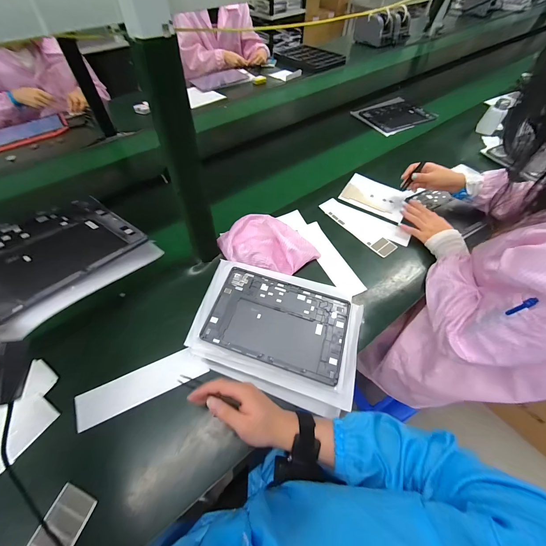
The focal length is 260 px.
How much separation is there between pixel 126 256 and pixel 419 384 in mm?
685

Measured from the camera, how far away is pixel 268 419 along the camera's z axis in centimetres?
36.9

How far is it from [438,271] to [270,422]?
17.94 inches

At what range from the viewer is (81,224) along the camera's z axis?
0.458 metres

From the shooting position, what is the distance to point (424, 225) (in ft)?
2.127

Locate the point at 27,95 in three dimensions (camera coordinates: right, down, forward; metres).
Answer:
(-0.948, -0.686, 0.963)

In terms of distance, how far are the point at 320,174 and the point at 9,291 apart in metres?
0.742

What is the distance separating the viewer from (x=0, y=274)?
0.357m

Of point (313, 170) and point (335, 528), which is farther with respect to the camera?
point (313, 170)

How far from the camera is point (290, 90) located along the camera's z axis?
4.335 feet

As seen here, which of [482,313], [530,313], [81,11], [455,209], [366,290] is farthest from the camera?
[455,209]

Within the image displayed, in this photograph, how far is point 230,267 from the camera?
567 mm

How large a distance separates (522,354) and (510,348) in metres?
0.015

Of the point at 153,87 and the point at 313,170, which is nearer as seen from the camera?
the point at 153,87

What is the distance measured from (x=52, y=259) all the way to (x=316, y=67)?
1.439 m

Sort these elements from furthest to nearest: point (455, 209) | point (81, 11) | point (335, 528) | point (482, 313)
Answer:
point (455, 209) → point (482, 313) → point (81, 11) → point (335, 528)

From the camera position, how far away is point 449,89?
1161mm

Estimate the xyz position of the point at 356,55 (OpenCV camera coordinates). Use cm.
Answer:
(52.7, -137.9, 166.5)

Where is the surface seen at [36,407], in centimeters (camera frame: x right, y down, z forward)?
(-39.0, 22.2, 42.4)

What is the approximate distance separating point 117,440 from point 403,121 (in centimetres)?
129.6

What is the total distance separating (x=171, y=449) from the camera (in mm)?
433

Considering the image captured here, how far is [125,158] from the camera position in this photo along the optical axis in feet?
3.136

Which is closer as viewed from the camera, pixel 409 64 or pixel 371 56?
pixel 371 56
